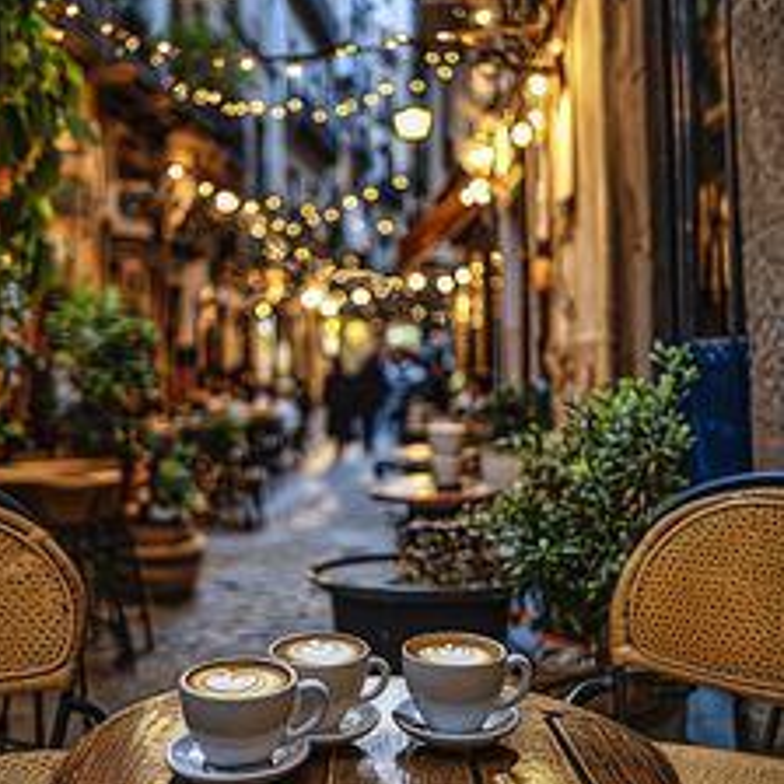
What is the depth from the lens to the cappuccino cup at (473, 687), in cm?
196.3
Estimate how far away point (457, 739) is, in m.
1.973
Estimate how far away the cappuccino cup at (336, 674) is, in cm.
207.6
